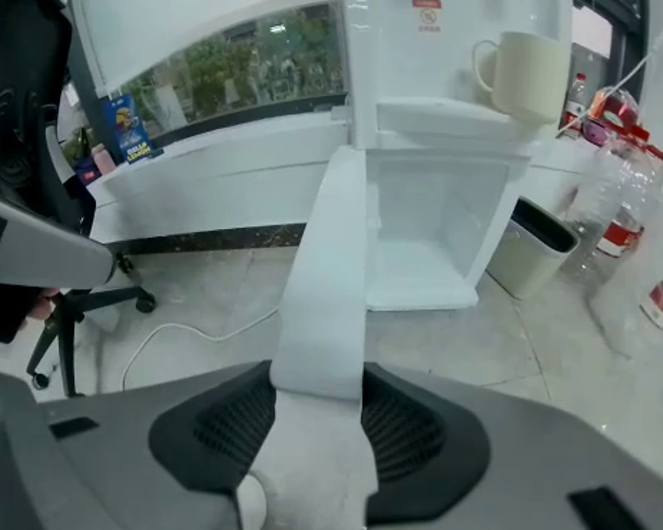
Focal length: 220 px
What depth does the camera see the point at (x=198, y=132) at, in centimeters? Answer in JSON.
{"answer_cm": 71.7}
Please tell me whether the point at (x=191, y=151) or the cabinet door @ (x=328, y=270) is farther from the camera. Answer in JSON.
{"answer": "point at (x=191, y=151)"}
Depth of the point at (x=403, y=109) from the viewer, in centimeters? Answer in JSON.
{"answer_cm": 20.9}
Depth estimate for the point at (x=311, y=343), please. Answer in centimeters. Answer in JSON.
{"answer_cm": 10.4}
Is the point at (x=351, y=168) set back farther from the camera than the point at (x=338, y=368)? Answer in JSON.
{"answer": true}
What's the camera's distance to the point at (x=436, y=155), in centimeters? Answer in JSON.
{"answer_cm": 25.9}
What's the straight distance from the cabinet door @ (x=328, y=270) over to the point at (x=311, y=343), in centimeters? Answer in JSON.
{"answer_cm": 4.3}
